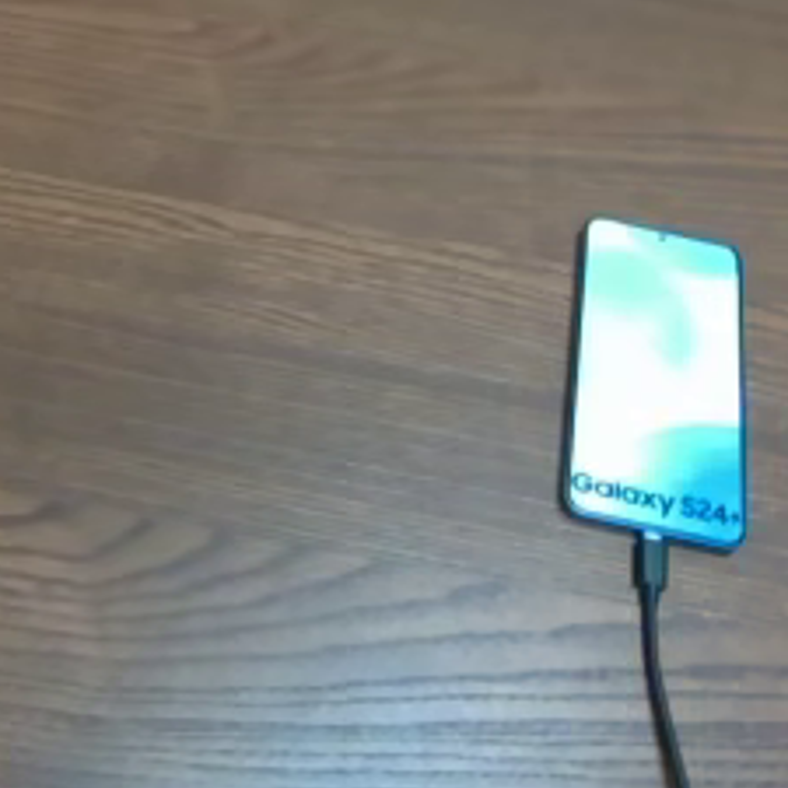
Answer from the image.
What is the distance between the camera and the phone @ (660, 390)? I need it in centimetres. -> Approximately 49.6 centimetres.
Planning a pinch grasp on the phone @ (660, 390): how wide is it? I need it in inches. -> I'd put it at 3.1 inches.
